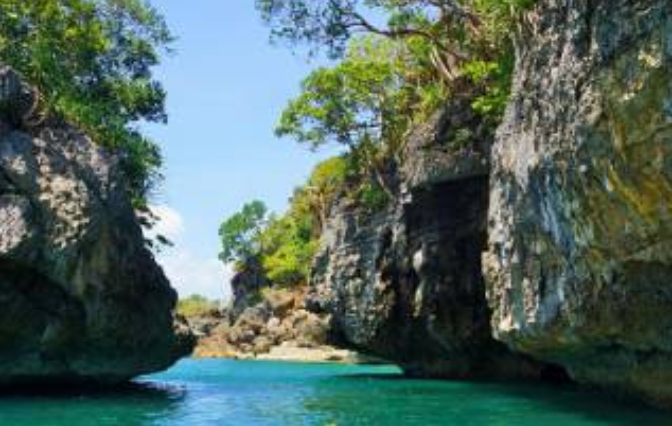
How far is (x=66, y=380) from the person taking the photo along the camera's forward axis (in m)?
25.1

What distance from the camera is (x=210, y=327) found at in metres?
70.5

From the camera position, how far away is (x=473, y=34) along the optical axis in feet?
86.6

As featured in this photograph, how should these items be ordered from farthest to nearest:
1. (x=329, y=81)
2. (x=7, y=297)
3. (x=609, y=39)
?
(x=329, y=81) → (x=7, y=297) → (x=609, y=39)

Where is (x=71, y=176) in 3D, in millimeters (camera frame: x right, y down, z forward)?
(-7512, -1015, 22630)

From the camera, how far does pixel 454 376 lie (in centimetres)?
3309

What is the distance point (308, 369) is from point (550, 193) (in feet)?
88.7

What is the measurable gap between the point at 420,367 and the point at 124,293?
48.1ft

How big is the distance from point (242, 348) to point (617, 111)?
158 feet

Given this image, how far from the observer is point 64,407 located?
19.9 m

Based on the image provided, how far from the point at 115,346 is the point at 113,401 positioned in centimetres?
292

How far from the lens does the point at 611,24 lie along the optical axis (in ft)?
46.6

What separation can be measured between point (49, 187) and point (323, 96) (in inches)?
601

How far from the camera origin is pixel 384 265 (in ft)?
107

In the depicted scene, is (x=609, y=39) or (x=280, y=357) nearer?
(x=609, y=39)

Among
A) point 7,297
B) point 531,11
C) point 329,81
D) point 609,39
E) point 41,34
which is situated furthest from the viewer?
point 329,81

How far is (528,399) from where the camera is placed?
73.9 ft

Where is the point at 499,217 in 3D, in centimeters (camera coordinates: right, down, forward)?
(412, 13, 2079)

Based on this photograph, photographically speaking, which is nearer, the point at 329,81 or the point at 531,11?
the point at 531,11

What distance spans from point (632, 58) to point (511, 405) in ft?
33.5

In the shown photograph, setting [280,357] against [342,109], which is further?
[280,357]

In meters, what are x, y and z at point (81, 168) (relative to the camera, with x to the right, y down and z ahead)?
(-7.41, -1.29, 23.29)

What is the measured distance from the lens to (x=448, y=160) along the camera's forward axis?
27.9 m
